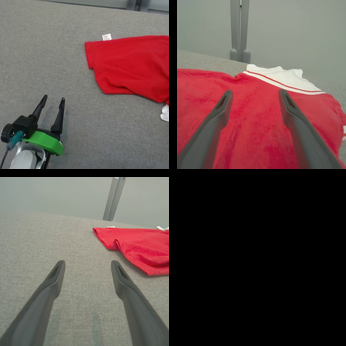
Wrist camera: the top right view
Q1. Is the spot at column 283, row 93 or is the grey post @ column 237, row 30 the farther one from the camera? Return JSON.
A1. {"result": "grey post @ column 237, row 30"}

Q2. Determine the distance from the spot at column 262, row 21 to the grey post @ column 237, row 30. I need it in cm. Roughly is fine. Return JSON.
A2. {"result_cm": 11}

Q3. Please estimate how far the spot at column 291, row 62 lies from the spot at column 283, row 93. I need it in cm. Roughly is fine. Return JSON.
A3. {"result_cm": 50}

Q4. I want to know how far the spot at column 262, row 21 is from the camera. I need it in cm. Roughly is fine. Return JSON.
A4. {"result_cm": 47}

Q5. Measure the spot at column 304, row 152 to the spot at column 232, row 36, straight line. I need it in cm. Roughly is fine. Return JSON.
A5. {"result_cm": 54}

Q6. what is distance of the spot at column 276, row 33 to the camera
I need it in cm. Roughly is fine. Return JSON.
A6. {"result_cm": 49}

